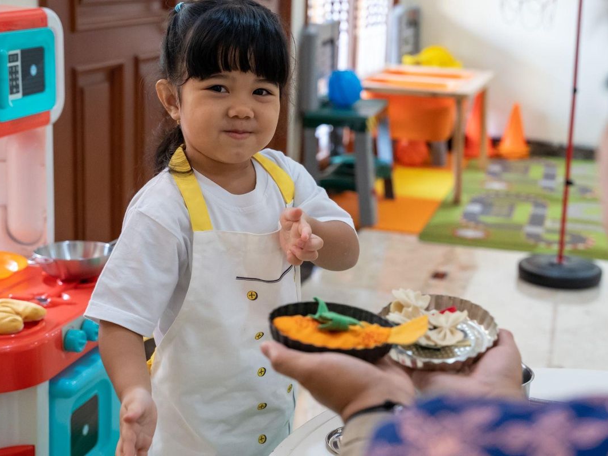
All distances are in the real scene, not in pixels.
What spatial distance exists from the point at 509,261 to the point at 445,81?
4.85 feet

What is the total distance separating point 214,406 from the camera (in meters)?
1.19

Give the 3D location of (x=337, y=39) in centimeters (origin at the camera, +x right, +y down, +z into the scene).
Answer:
(18, -101, 445)

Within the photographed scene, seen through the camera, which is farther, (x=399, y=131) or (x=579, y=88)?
(x=579, y=88)

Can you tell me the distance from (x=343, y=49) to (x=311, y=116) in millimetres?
1244

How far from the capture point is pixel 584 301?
11.2 ft

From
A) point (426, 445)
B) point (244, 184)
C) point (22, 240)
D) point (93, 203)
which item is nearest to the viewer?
point (426, 445)

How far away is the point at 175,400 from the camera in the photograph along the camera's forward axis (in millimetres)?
1194

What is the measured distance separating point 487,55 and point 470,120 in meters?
0.55

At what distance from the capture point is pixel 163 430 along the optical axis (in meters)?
1.21

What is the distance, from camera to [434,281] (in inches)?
140

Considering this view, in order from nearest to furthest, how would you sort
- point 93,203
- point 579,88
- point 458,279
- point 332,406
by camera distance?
point 332,406 → point 93,203 → point 458,279 → point 579,88

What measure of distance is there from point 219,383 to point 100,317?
208mm

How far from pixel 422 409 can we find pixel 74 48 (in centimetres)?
206

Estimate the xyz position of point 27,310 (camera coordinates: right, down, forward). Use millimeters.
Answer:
(-463, 138, 1405)

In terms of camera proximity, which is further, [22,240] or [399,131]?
[399,131]

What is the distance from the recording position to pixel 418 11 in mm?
6244

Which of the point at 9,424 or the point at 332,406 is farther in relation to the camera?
the point at 9,424

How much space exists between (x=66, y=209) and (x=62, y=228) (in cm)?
6

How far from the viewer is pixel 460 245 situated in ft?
13.3

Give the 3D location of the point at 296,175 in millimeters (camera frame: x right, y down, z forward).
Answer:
(-12, -86, 1365)

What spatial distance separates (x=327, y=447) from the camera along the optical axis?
1110 mm

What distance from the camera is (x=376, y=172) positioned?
4556 millimetres
